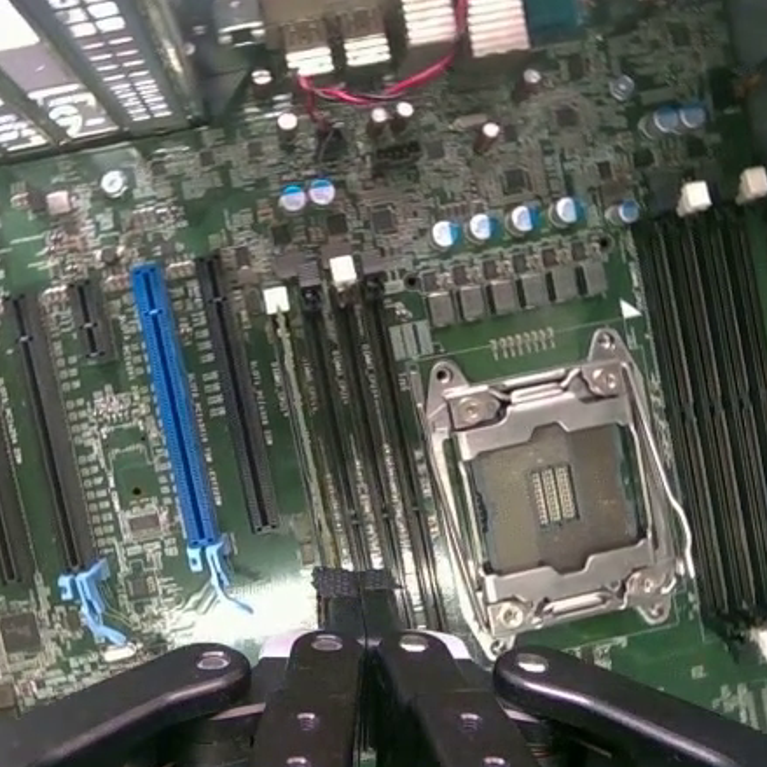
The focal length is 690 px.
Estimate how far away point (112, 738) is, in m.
0.08
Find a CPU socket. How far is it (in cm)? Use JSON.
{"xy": [556, 500], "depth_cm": 23.1}
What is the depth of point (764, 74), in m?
0.22
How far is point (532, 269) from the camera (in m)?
0.23
